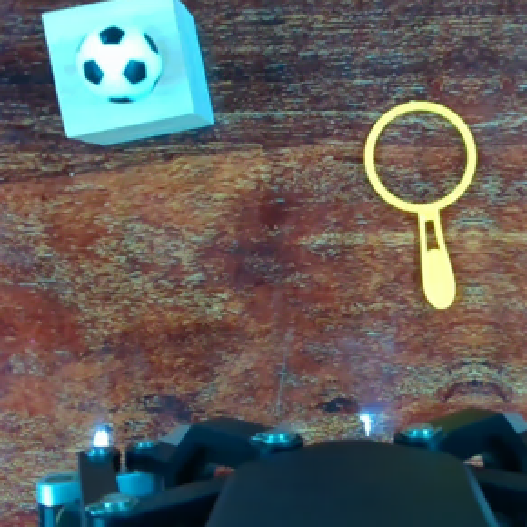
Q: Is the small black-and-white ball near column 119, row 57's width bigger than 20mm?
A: Yes
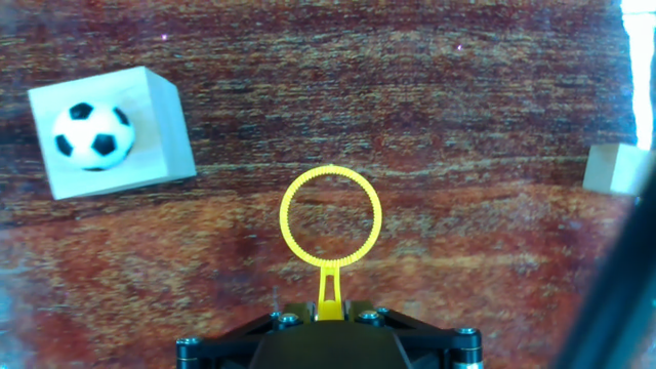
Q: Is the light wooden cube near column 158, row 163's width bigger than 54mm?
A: Yes
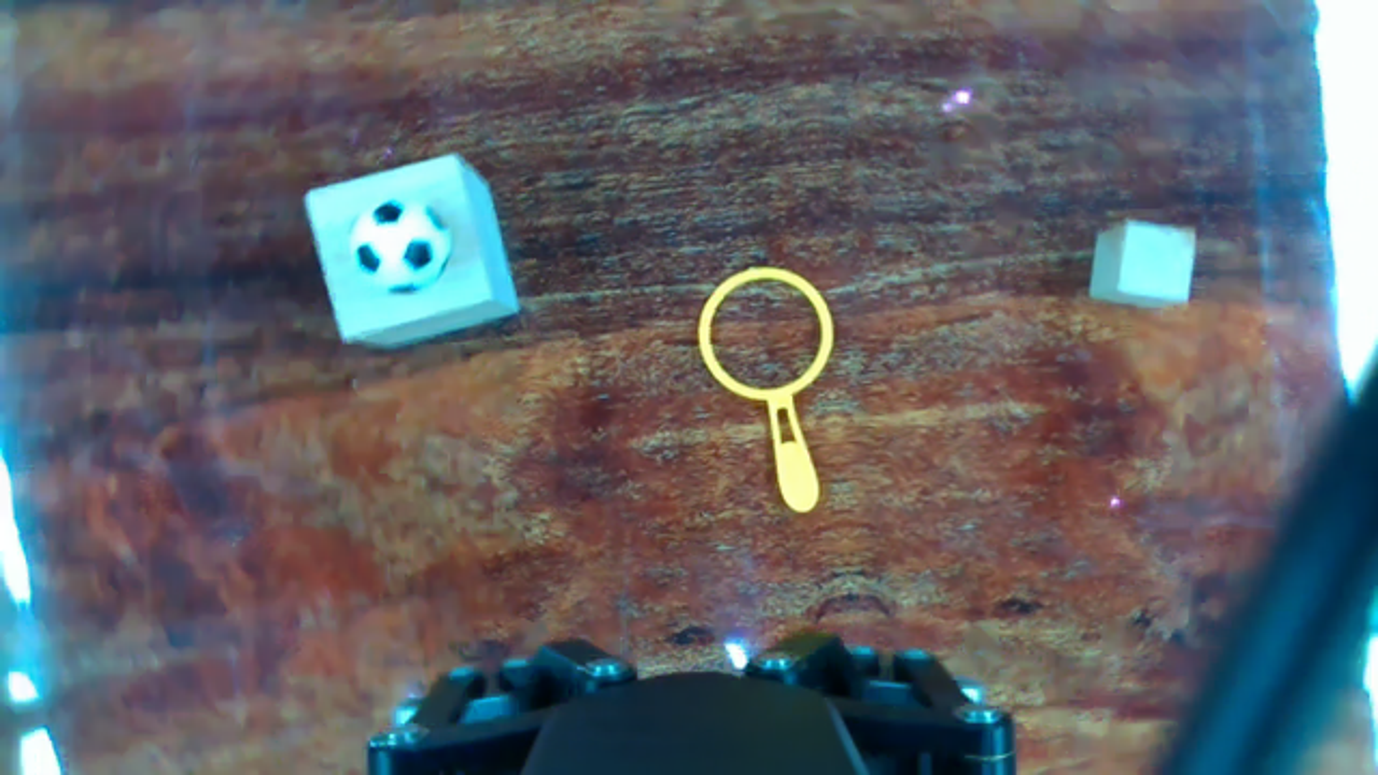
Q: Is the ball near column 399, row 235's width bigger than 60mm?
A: No
